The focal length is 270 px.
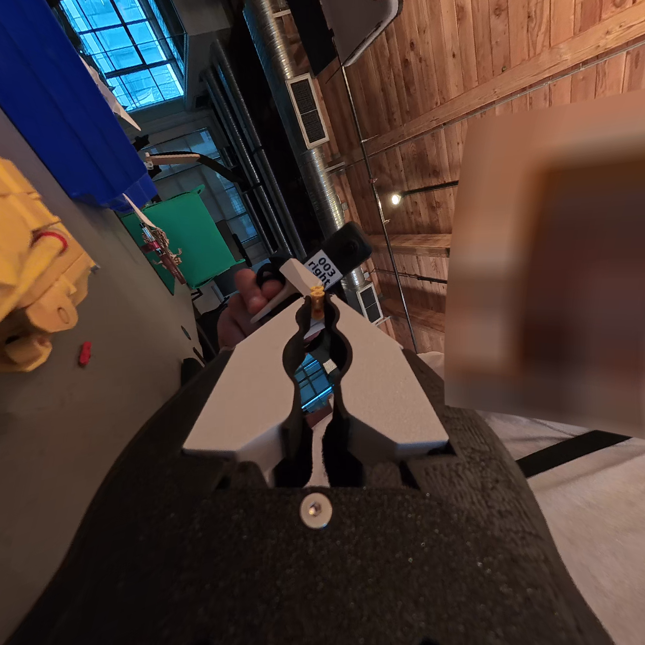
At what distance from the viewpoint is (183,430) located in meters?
0.07

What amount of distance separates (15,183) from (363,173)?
14.661ft

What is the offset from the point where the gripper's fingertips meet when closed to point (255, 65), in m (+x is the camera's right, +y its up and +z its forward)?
(-1.052, 4.008, 4.075)

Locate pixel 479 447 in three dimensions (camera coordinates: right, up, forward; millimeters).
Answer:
(37, -30, 64)

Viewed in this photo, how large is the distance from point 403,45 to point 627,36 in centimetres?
189.2

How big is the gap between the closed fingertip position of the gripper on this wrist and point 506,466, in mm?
111

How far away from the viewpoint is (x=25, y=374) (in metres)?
0.13

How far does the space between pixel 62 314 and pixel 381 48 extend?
3.94 m

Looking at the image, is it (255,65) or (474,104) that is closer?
(474,104)

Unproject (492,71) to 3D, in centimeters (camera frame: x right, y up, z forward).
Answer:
(132.5, 195.9, 210.8)

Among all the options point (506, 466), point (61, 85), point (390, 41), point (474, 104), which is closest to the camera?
point (506, 466)

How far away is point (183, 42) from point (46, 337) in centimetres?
683.1

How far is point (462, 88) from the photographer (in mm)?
2341

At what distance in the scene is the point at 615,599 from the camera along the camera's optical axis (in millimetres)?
180

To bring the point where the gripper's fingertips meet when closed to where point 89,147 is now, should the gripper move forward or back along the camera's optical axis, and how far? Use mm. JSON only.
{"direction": "forward", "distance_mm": 188}

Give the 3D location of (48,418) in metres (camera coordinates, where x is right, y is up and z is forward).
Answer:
(-0.129, -0.045, 0.128)

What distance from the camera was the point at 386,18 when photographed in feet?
1.84

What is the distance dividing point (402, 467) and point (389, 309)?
15.897ft

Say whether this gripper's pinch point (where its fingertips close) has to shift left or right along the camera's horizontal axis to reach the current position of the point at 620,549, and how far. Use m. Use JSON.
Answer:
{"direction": "right", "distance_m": 0.218}

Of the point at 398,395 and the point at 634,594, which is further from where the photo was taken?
the point at 634,594

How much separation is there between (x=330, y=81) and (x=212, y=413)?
15.481 ft

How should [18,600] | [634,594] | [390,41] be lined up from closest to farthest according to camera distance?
[18,600], [634,594], [390,41]

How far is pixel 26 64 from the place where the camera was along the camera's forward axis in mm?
301

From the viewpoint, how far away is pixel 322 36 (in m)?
0.68

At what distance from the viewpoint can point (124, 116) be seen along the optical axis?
0.46 m

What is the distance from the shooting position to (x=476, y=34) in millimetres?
2082

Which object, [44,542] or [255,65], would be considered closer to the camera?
[44,542]
